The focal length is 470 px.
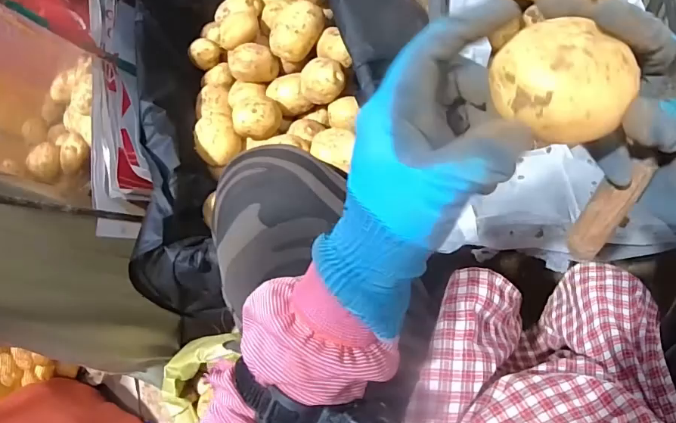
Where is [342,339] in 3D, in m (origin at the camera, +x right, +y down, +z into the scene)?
(0.001, 0.078, 0.277)

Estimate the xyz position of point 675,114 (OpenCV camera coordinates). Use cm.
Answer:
(15.7, -4.6, 17.3)

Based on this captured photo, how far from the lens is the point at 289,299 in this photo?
0.292 metres

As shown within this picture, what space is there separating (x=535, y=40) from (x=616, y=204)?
0.119 m

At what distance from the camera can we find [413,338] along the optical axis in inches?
14.99

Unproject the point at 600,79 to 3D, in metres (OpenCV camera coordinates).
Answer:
(0.112, -0.058, 0.172)

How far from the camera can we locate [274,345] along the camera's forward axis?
29.2cm

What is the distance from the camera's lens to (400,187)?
0.750ft

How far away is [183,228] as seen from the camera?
1.985ft

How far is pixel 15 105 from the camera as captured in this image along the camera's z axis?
78.8cm

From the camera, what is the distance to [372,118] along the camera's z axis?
9.33 inches

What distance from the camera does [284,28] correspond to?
64.9 centimetres

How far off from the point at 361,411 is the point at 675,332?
27.6 centimetres

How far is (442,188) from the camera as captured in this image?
215 mm
